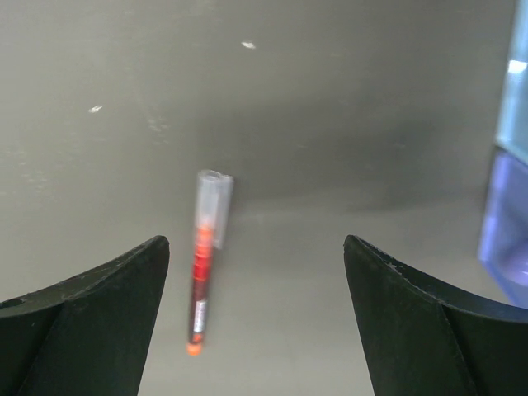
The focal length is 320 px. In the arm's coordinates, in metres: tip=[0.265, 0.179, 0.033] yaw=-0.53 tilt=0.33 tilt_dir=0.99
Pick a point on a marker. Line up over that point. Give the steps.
Marker: pixel (215, 186)
Going straight down, the gripper lands at: (255, 216)
Offset right in the picture ~ -0.018 m
Offset up in the picture ~ 0.019 m
Picture right, in the arm's axes = (cos(yaw), sin(yaw)) = (cos(-0.53), sin(-0.53)) = (0.863, -0.506)
Picture up, in the arm's axes = (-sin(yaw), cos(yaw)) = (0.506, 0.863)
Move = offset right * picture right + offset up * picture up = -0.018 * (0.863, -0.506) + 0.019 * (0.506, 0.863) = (-0.006, 0.026) m
Goal = tip + move = (0.265, 0.179) + (-0.006, 0.026) = (0.259, 0.205) m
Distance to move = sqrt((-0.006)**2 + 0.026**2) = 0.027 m
Lined up already (within 0.02 m)? 0.027 >= 0.02, so no
